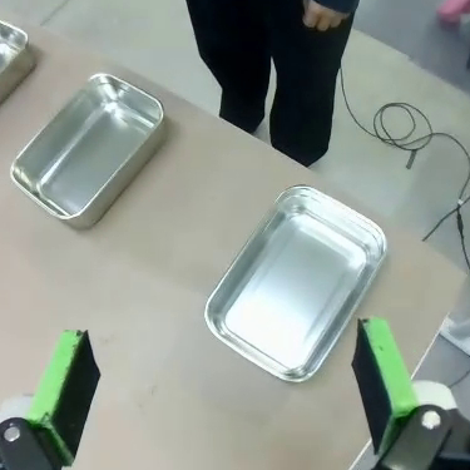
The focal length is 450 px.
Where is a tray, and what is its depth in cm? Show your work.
Position in the image: (75, 167)
Opposite edges: (42, 206), (139, 91)
Span in the image = √((139 − 42)² + (206 − 91)²) = 150 px
True span ≈ 18.8 cm
Depth = focal length × true span ÷ span in the image = 450 × 18.8 ÷ 150 = 56.4 cm
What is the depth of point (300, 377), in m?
0.42
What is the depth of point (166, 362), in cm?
47.7
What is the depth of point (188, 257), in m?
0.51
